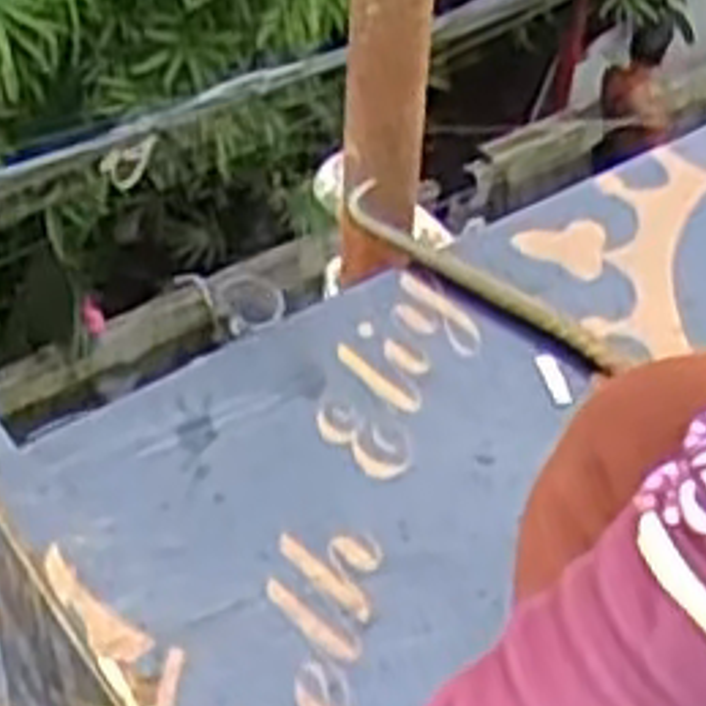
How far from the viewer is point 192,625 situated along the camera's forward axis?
0.531 metres

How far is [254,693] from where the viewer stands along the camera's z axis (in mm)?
516

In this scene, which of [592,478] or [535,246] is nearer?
[592,478]

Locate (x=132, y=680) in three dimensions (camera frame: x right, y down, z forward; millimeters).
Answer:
(-73, 107, 516)

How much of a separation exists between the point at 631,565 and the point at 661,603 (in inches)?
0.59

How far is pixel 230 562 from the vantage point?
550 mm

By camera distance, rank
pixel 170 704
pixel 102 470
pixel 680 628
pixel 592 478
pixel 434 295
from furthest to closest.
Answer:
pixel 434 295, pixel 102 470, pixel 170 704, pixel 592 478, pixel 680 628

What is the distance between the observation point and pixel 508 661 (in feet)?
1.136

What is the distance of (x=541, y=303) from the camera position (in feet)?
2.088

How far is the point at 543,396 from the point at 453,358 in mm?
38

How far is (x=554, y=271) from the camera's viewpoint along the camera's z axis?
64.9cm

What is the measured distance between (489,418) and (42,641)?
0.187m

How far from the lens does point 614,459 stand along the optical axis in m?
0.446

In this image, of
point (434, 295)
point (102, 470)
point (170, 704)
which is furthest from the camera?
point (434, 295)

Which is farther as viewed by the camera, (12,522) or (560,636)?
(12,522)

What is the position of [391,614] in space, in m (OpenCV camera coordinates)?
(0.013, 0.089, 0.539)

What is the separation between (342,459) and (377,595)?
0.193 feet

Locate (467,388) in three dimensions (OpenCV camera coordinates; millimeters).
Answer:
(44, 14, 610)

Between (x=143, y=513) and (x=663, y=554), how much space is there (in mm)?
273

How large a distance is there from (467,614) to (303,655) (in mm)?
58

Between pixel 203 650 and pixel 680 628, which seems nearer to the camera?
pixel 680 628

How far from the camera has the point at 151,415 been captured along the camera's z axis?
588 mm

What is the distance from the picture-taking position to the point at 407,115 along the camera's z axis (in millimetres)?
932
